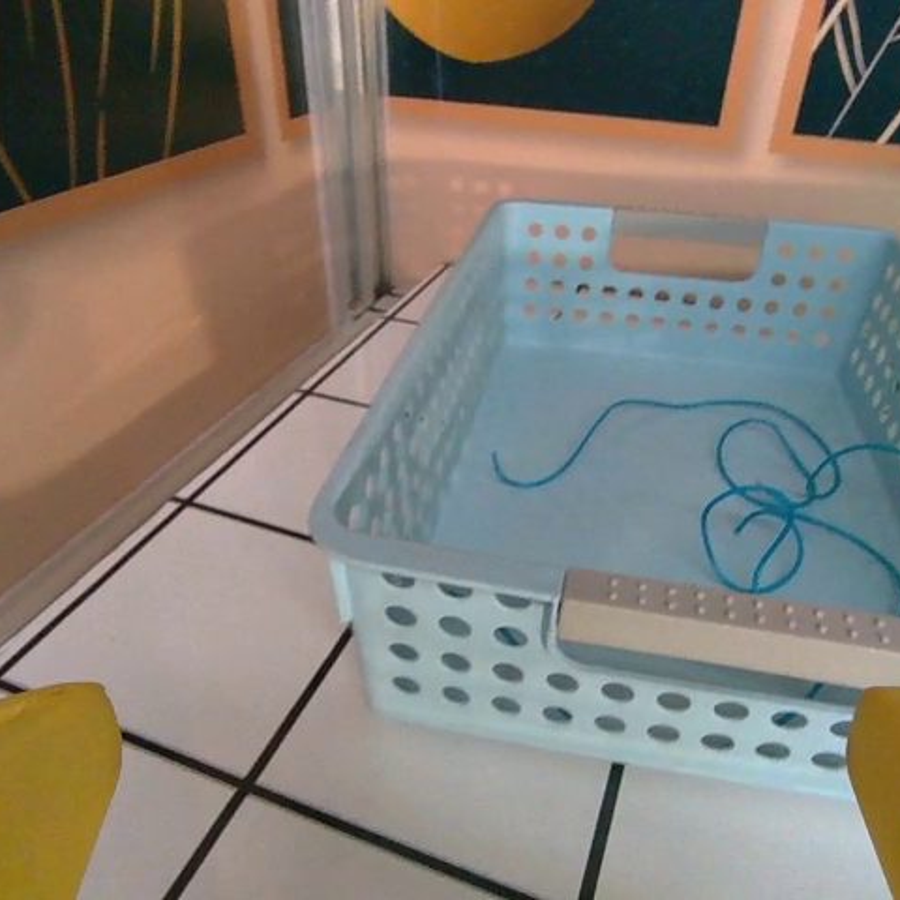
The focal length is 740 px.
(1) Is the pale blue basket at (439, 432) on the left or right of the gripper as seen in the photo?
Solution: left
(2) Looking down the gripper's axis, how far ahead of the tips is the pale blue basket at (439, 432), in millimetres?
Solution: 203 millimetres
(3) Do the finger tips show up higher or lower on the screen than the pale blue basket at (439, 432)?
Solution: lower
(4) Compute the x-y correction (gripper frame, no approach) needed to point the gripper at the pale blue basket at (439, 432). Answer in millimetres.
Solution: left: 15 millimetres and down: 53 millimetres
